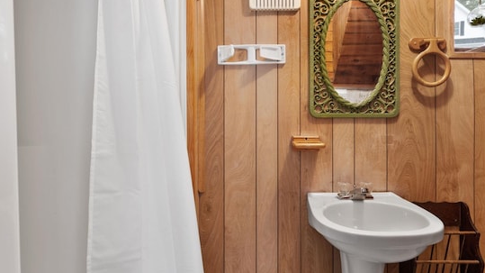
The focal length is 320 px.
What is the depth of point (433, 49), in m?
1.507
